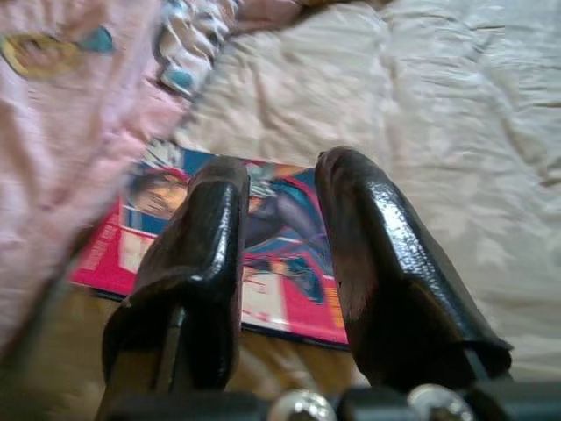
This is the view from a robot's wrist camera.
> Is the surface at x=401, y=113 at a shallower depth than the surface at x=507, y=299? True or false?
false
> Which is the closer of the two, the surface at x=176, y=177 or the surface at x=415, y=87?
the surface at x=176, y=177
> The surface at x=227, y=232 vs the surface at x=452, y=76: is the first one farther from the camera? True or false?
false
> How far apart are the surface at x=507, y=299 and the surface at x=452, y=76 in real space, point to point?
32 centimeters
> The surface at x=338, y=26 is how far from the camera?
54 centimeters
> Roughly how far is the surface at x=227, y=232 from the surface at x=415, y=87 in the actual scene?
44 centimeters
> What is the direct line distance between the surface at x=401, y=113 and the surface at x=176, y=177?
26 centimeters
